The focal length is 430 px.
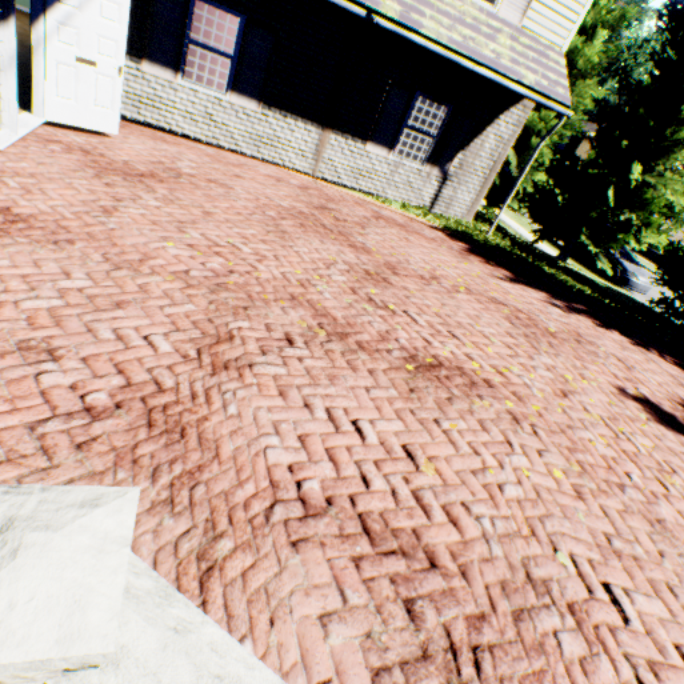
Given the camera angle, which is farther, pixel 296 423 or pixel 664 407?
pixel 664 407

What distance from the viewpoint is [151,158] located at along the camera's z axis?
7518mm

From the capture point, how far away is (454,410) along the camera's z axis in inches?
166

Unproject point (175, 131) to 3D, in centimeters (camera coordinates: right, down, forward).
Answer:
(-364, -461, 904)

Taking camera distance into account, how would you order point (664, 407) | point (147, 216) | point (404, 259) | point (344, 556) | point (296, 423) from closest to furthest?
point (344, 556) → point (296, 423) → point (147, 216) → point (664, 407) → point (404, 259)

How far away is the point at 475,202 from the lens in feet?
38.7

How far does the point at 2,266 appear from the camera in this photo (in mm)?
3832

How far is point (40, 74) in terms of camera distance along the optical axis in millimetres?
6505

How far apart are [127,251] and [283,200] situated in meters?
3.96

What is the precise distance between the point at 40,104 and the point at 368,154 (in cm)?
667

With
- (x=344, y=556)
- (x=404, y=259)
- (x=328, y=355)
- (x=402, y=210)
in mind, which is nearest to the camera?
(x=344, y=556)

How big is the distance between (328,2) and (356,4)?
58 cm

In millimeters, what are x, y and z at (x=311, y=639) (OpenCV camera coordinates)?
(-153, 1470, 2195)

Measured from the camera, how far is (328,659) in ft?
7.05

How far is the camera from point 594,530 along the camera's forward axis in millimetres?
3560

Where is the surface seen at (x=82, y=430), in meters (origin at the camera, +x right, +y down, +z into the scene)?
(-1.70, 0.57, 2.80)

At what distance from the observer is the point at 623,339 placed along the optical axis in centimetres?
801

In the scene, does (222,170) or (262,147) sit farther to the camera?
(262,147)

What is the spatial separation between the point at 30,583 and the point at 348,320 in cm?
416

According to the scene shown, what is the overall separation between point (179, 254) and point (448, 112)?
8123 millimetres

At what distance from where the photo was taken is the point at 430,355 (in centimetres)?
495

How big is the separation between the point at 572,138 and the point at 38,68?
58527 millimetres

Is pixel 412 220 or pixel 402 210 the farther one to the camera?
pixel 402 210
